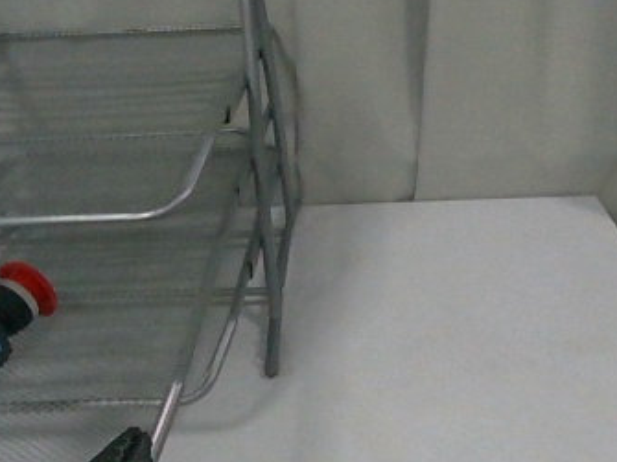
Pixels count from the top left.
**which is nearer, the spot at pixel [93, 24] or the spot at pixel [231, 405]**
the spot at pixel [231, 405]

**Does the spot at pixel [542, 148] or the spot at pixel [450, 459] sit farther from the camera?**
the spot at pixel [542, 148]

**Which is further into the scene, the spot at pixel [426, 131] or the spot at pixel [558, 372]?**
the spot at pixel [426, 131]

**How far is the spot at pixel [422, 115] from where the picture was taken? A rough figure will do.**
approximately 703 millimetres

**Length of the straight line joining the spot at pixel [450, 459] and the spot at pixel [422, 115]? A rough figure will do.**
approximately 361 millimetres

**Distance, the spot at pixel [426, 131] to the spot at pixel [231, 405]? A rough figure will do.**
approximately 343 millimetres

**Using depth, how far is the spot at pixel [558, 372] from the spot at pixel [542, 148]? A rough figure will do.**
approximately 284 millimetres

